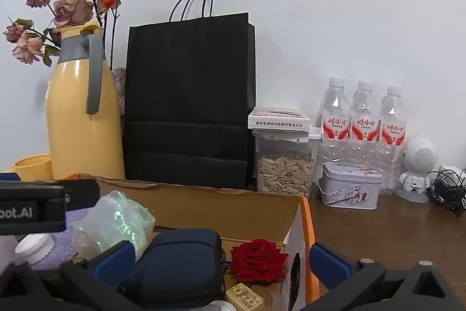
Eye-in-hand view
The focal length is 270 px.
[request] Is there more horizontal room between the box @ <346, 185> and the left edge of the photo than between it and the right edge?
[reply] yes
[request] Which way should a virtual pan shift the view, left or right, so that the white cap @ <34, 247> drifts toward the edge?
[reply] right
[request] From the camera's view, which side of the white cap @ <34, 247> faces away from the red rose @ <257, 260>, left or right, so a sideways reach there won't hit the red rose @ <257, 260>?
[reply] left
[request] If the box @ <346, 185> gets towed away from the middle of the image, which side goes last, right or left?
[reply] left
